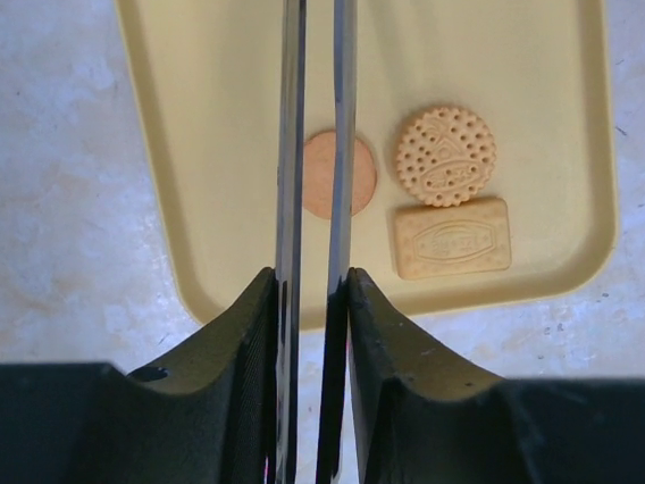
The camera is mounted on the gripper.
**Question:** If something struck the rectangular biscuit @ (453, 240) on its left as seen in the photo, would the rectangular biscuit @ (453, 240) move toward the middle or the edge of the frame?
**Answer:** the edge

**Question:** If you convert top-origin pixel y to y-up coordinates using y' = height - y, which has the larger y', the rectangular biscuit @ (453, 240) or the dotted round biscuit @ (446, 148)?
**Answer:** the dotted round biscuit

**Question:** In a mirrored, selfie-style preview of this shot, which way from the rectangular biscuit @ (453, 240) is the plain round biscuit @ (319, 148): left or right?
**Answer:** right

**Question:** If the dotted round biscuit @ (446, 148) were pushed sideways toward the image's nearest edge, would it go left or right?
**Answer:** right

**Question:** Viewed from the camera, which direction does the plain round biscuit @ (319, 148) move if it trades places with the dotted round biscuit @ (446, 148): right or left?
**Answer:** right

